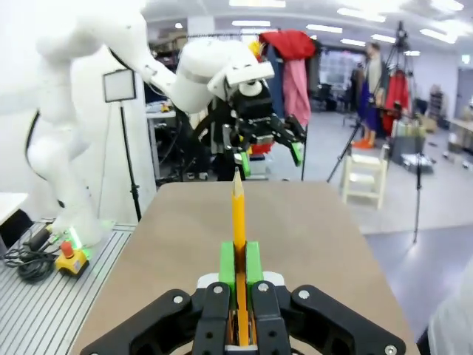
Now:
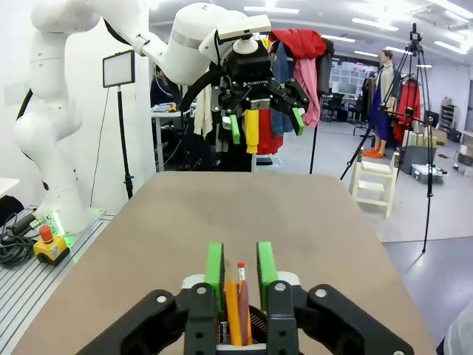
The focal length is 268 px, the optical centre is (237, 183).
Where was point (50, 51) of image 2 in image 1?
[57, 78]
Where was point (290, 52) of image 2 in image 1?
[279, 53]
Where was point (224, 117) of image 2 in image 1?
[235, 153]
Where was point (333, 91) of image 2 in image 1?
[322, 82]
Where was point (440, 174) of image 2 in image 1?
[429, 164]
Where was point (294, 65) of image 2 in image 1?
[284, 66]
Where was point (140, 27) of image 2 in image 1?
[147, 57]
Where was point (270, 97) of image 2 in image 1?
[273, 133]
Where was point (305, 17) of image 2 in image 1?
[291, 10]
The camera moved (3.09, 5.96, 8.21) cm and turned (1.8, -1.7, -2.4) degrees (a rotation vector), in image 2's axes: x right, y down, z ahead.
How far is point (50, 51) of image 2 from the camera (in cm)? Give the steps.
Match in image 1: (57, 78)
Lens distortion: too large to triangulate
Estimated depth ≈ 52.8 cm
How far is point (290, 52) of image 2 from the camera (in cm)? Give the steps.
Match in image 1: (279, 53)
Lens distortion: too large to triangulate
Estimated depth ≈ 166.7 cm
